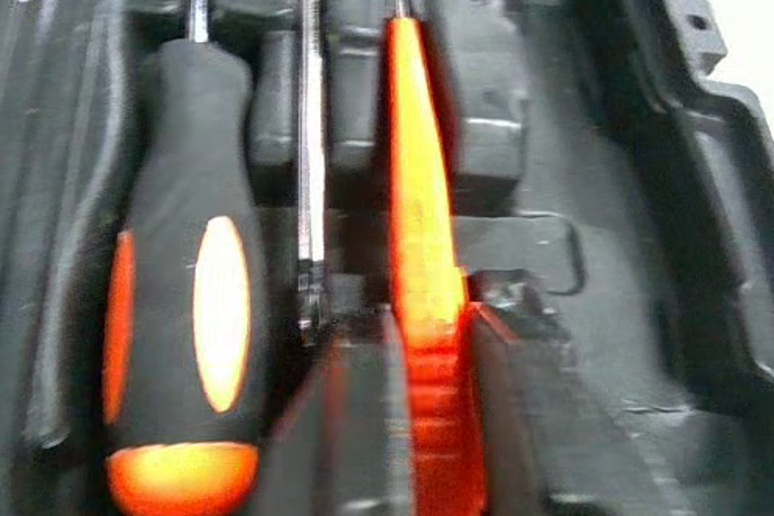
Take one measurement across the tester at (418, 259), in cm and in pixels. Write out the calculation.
True size ≈ 1.2 cm
Edge pixels: (390, 263), (455, 256)
Size in the image = √((455 - 390)² + (263 - 256)²) = 65 px
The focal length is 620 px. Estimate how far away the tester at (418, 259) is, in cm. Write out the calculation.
Depth = focal length · true size / size in the image = 620 · 1.2 / 65 = 11.4 cm
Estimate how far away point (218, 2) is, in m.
0.126
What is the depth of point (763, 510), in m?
0.104
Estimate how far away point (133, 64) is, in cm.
11.8
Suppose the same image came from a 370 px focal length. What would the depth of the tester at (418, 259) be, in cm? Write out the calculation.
Depth = focal length · true size / size in the image = 370 · 1.2 / 65 = 6.8 cm
